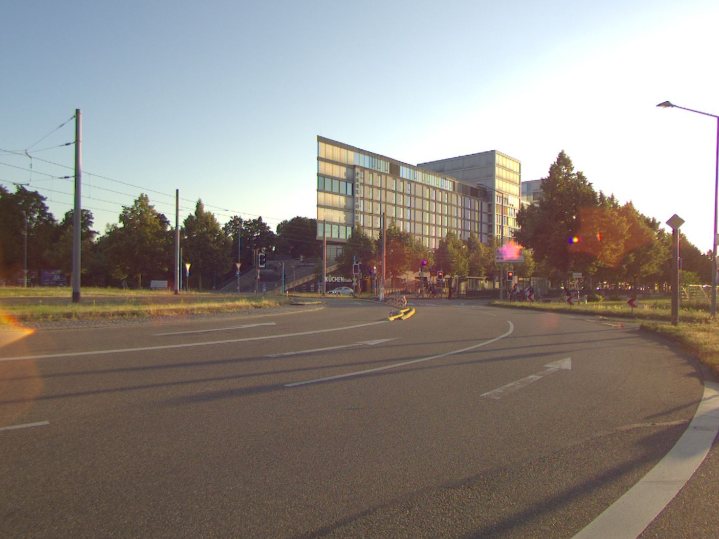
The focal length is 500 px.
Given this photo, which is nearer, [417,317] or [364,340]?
[364,340]

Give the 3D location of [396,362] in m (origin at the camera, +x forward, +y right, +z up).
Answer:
(9.19, 0.66, -1.62)

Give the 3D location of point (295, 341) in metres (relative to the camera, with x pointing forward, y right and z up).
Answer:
(11.38, -1.49, -1.59)

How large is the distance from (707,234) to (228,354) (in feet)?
83.4

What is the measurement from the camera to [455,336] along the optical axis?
13.8 metres

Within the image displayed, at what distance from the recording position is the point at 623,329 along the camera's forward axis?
60.5ft

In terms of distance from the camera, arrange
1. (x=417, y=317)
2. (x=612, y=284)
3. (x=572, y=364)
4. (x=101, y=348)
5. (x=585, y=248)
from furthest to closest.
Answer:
(x=612, y=284) > (x=585, y=248) > (x=417, y=317) > (x=572, y=364) > (x=101, y=348)

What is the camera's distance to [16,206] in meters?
72.2

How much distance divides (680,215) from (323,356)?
50.3 feet

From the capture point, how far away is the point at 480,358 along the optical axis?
10179 millimetres

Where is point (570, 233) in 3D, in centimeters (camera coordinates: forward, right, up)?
(5126, 2031, 330)

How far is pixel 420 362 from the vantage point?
9298 millimetres

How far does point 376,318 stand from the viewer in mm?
18348

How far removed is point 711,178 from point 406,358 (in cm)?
2396

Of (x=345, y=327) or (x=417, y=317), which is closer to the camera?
(x=345, y=327)

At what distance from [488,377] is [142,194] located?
229 feet

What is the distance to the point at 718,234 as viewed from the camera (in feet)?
87.5

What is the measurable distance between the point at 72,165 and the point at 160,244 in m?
49.6

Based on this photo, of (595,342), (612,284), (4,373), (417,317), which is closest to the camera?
(4,373)

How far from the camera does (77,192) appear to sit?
2234 cm

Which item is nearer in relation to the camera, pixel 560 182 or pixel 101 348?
pixel 101 348

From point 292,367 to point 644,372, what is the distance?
20.8 feet

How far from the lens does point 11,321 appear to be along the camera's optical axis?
12.2 m
